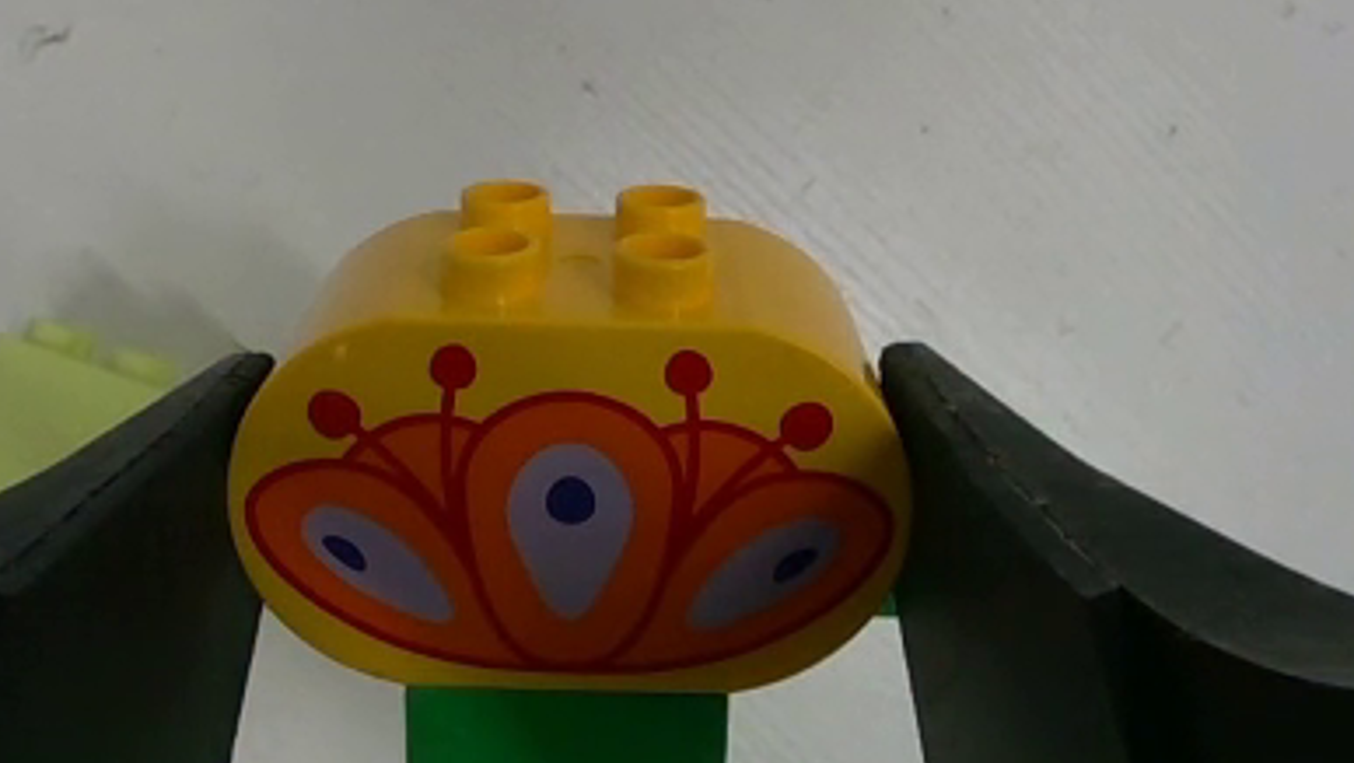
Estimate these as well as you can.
1. Quick one: depth of the pale yellow-and-orange lego @ 558,453?
4.8 inches
2. In this image, is the pale yellow-and-orange lego @ 558,453 narrower than 3 inches? Return a boolean.
true
